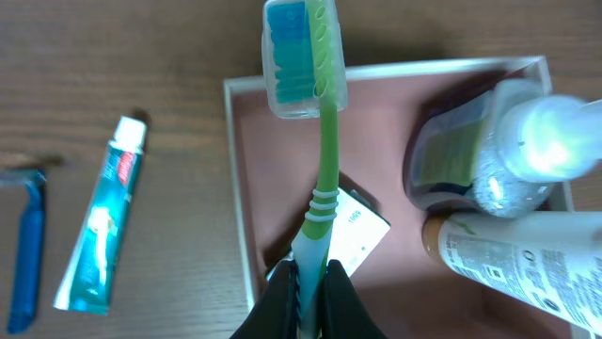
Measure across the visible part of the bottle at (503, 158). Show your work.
True size ~ 7.6 cm
Opposite edges: (498, 215), (511, 79)
Size in the image = sqrt((511 - 498)**2 + (215 - 79)**2) = 137 px
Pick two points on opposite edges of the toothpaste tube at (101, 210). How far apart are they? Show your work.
True size ~ 14.3 cm
Opposite edges: (80, 311), (122, 117)
Size in the image = sqrt((122 - 80)**2 + (311 - 117)**2) = 198 px
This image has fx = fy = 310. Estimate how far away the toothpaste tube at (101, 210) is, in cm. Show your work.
Distance from the camera = focal length * true size / size in the image = 310 * 14.3 / 198 = 22.4 cm
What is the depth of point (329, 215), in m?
0.084
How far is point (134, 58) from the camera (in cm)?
24.2
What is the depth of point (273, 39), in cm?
9.7
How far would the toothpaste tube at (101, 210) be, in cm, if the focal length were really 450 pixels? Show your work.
Distance from the camera = focal length * true size / size in the image = 450 * 14.3 / 198 = 32.5 cm
